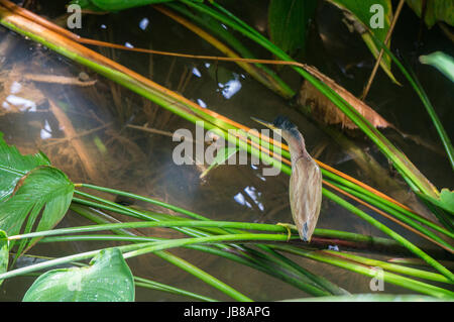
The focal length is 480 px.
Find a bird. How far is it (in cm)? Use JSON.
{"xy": [300, 178], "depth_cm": 102.2}
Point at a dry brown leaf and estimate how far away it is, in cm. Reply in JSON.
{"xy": [331, 108], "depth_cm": 147.8}
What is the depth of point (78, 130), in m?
1.564
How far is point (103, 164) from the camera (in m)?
1.542
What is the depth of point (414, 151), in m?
1.558
